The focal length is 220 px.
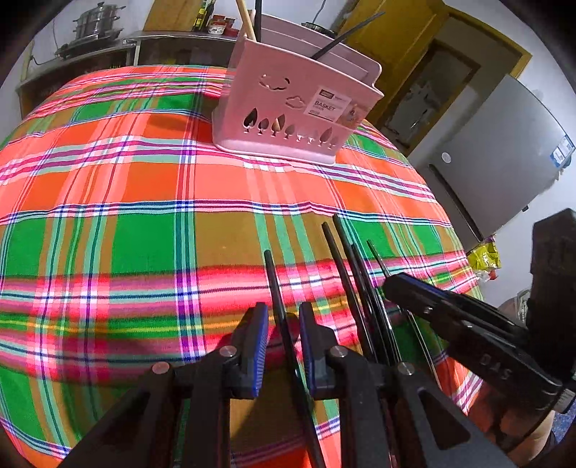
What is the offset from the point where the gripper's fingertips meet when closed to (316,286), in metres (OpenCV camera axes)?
(0.022, -0.010, 0.022)

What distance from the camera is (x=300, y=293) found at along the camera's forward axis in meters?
0.145

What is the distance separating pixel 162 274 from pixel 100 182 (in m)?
0.097

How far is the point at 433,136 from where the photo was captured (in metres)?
2.125

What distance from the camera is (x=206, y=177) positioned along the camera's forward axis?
0.163 m

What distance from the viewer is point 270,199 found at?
17.7 centimetres

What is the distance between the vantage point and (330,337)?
9.2cm

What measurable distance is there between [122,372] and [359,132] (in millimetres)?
440

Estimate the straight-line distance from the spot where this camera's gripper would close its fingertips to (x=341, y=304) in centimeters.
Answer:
4.6

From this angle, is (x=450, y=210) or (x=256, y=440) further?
(x=450, y=210)

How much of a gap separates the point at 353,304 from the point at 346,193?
0.125 m

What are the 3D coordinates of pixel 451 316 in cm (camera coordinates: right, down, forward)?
(9.5, 3.7, 9.7)

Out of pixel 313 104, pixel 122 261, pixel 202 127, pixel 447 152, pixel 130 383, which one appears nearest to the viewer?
pixel 130 383

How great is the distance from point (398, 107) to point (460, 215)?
9.626ft

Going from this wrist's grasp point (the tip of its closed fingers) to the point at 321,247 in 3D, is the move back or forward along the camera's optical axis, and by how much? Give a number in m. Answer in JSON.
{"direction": "forward", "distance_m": 0.041}

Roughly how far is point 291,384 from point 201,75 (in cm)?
49.0

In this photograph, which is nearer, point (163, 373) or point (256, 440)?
point (163, 373)

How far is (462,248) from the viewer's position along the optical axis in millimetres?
292

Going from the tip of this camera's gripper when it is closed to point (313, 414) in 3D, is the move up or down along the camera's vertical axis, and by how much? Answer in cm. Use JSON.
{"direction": "down", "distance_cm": 6.1}

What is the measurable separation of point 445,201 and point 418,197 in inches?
32.89

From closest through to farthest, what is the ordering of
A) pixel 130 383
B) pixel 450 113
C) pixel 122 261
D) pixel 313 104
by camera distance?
1. pixel 130 383
2. pixel 122 261
3. pixel 313 104
4. pixel 450 113

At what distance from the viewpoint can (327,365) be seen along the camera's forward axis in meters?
0.075

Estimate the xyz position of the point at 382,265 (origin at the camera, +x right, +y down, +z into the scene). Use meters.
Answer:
(0.088, 0.012, 0.189)

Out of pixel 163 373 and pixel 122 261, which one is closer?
pixel 163 373

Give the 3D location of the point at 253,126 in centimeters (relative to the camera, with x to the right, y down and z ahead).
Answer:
(-3.0, -11.7, 18.2)

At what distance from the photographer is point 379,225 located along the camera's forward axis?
0.723ft

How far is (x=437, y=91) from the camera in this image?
88.06 inches
